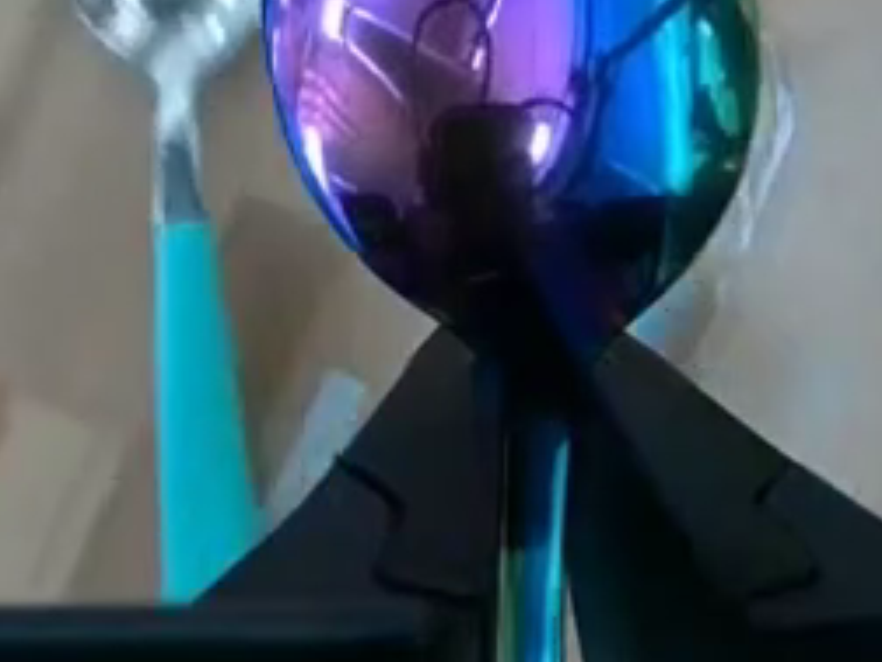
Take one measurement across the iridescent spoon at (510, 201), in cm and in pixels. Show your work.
Real size ≈ 3.5 cm
Edges: (357, 252), (753, 122)
Apparent size = √((753 − 357)² + (252 − 122)²) = 417 px
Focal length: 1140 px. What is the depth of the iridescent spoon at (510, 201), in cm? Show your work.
Distance from the camera = focal length × real size ÷ apparent size = 1140 × 3.5 ÷ 417 = 9.6 cm
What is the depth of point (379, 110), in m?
0.091
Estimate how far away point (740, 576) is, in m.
0.060
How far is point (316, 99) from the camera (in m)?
0.095
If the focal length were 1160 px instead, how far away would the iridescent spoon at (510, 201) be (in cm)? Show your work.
Distance from the camera = focal length × real size ÷ apparent size = 1160 × 3.5 ÷ 417 = 9.7 cm
